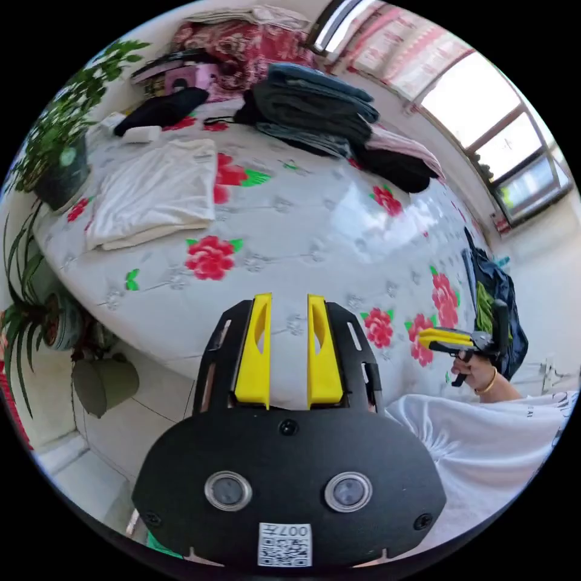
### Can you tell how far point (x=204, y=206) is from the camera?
About 246 millimetres.

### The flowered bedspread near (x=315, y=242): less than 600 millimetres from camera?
Yep.

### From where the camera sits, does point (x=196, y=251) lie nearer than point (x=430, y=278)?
Yep.

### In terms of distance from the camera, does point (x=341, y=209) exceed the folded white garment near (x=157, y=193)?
Yep.

